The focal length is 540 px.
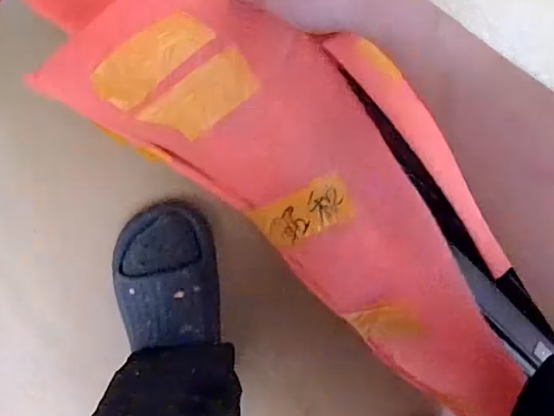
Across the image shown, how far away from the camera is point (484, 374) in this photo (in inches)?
18.24

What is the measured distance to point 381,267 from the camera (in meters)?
0.437

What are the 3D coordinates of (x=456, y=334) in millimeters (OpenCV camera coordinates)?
(161, 111, 450)

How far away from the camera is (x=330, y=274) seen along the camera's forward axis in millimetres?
451

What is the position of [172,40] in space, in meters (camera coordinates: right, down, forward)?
(-0.075, -0.121, 0.366)

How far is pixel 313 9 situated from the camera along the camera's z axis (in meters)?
0.328

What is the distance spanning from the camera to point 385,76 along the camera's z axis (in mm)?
376

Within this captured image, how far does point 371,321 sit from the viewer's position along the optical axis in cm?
46.8

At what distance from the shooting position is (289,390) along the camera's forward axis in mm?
607

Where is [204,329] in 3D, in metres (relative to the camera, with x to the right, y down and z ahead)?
(-0.073, 0.120, 0.522)

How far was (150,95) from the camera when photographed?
374mm

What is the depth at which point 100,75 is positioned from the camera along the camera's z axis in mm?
358
